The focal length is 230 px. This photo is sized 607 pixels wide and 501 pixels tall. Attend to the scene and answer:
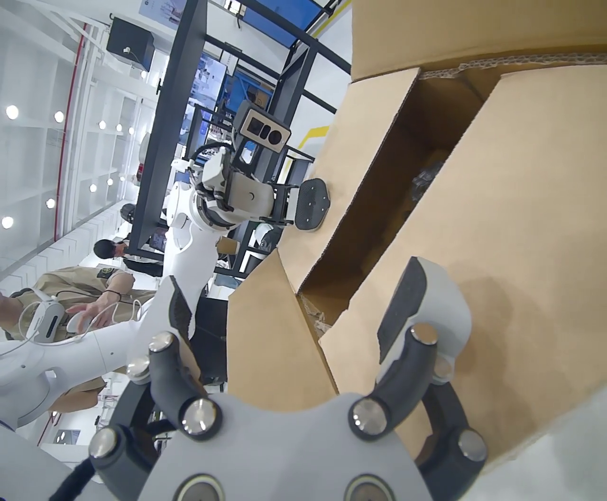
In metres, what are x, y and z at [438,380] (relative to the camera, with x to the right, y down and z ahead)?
(0.046, 0.042, 0.071)

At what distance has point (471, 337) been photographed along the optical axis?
100 millimetres

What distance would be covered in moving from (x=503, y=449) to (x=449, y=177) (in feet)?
0.43

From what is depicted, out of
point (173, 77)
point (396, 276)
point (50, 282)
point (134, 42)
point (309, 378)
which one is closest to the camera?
point (396, 276)

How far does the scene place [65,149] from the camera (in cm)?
339.1

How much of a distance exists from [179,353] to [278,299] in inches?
7.57

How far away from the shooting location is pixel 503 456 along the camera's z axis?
78 mm

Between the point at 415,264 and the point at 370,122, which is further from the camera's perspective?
the point at 370,122

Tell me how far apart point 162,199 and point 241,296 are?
0.71 metres

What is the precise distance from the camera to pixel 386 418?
5.5 cm

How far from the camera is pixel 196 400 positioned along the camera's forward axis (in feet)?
0.21

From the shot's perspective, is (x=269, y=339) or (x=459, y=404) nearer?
(x=459, y=404)

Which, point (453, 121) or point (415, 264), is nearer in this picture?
point (415, 264)

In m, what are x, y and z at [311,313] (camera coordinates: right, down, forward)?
(0.015, 0.065, 0.228)

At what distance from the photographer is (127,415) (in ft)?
0.22

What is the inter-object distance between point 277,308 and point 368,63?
27.6 centimetres

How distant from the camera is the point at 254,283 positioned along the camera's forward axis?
1.057 ft

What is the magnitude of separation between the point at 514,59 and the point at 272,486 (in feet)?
0.67

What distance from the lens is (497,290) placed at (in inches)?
3.74

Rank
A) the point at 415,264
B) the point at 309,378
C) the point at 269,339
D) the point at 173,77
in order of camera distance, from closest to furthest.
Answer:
the point at 415,264 < the point at 309,378 < the point at 269,339 < the point at 173,77

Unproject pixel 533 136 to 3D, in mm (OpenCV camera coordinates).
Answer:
(108, -51, 93)

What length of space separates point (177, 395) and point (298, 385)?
0.15m

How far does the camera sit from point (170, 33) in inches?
96.81
